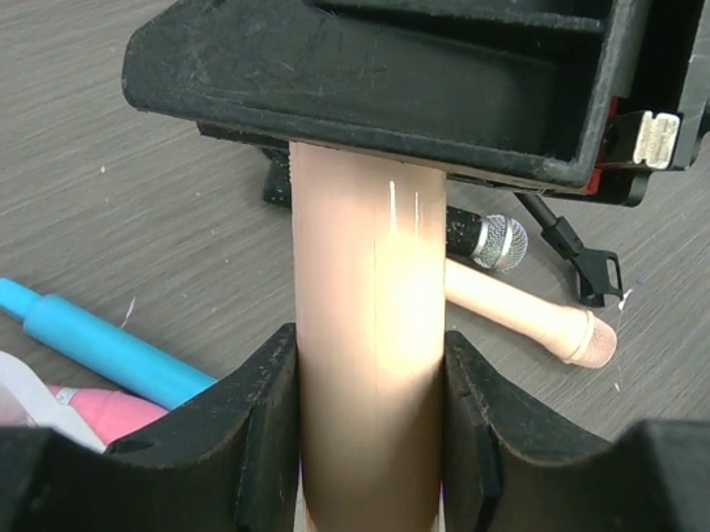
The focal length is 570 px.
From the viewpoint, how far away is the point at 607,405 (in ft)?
1.618

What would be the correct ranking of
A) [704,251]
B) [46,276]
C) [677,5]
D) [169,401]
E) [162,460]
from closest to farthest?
[162,460]
[677,5]
[169,401]
[46,276]
[704,251]

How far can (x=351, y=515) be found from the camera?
0.118 meters

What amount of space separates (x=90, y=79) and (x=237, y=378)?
0.469 meters

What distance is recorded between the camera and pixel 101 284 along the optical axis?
1.403 feet

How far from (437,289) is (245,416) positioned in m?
0.051

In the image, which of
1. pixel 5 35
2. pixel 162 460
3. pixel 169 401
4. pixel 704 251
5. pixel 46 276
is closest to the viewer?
pixel 162 460

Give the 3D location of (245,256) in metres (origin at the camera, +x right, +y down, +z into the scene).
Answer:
(-0.089, -0.007, 0.463)

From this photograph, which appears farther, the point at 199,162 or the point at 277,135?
the point at 199,162

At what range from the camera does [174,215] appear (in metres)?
0.461

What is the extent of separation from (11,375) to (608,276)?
46.1 cm

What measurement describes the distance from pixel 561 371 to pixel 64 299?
0.409 meters

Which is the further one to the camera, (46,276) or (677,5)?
(46,276)

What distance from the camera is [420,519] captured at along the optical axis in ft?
0.396

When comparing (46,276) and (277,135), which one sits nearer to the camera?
(277,135)

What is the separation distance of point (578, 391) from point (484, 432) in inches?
18.06

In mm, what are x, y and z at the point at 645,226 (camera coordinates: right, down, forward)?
(306, -41, 581)

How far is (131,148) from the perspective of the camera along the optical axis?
1.553ft

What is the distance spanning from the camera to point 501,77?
0.094m

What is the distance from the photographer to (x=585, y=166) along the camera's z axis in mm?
84

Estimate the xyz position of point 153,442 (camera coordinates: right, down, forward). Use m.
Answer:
(-0.026, 0.023, 0.075)

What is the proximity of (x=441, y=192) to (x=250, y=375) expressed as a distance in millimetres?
54

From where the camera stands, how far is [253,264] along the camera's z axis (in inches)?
18.19
